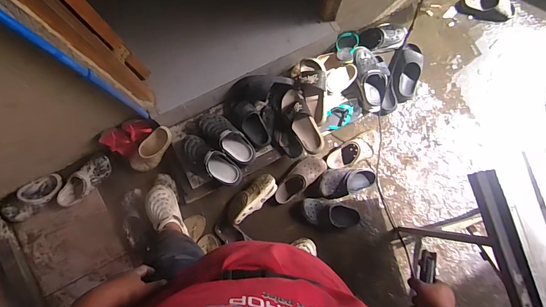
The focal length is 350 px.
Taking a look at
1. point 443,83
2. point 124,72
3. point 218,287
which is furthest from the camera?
point 443,83

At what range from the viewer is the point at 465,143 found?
5.491 feet

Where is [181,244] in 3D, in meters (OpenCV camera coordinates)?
(-0.238, 0.235, 0.898)

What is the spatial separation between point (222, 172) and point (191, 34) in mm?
687

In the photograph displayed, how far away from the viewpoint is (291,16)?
1546 millimetres

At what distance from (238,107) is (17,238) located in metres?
1.082

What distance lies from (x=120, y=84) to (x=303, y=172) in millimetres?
815

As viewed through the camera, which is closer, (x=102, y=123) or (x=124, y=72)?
(x=124, y=72)

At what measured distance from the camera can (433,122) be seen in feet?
5.384

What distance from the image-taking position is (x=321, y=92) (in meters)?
1.448

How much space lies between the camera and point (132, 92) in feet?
4.142

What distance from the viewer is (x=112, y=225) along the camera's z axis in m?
1.572

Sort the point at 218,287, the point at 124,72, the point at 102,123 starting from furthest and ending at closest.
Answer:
the point at 102,123 → the point at 124,72 → the point at 218,287

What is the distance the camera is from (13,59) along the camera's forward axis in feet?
2.658

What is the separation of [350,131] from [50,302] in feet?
4.837

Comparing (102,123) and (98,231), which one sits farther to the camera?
(98,231)

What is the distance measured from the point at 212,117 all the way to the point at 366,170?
72.2 cm

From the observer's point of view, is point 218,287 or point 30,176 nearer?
point 218,287

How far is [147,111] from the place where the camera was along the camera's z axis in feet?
4.481

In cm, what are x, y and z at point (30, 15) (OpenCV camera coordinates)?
(-50.8, -28.9, 72.8)

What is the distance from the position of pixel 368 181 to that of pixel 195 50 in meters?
1.012

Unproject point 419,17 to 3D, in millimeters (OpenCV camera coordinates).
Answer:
(728, -677, 1726)

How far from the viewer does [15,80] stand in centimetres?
89.1
